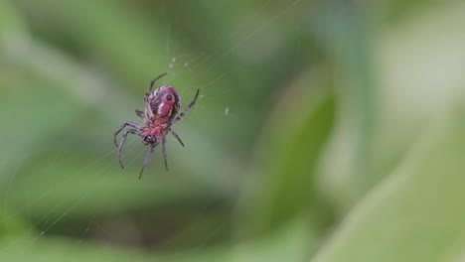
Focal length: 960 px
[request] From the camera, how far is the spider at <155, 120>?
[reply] around 5.3 in
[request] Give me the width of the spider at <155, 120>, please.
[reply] around 0.3 in
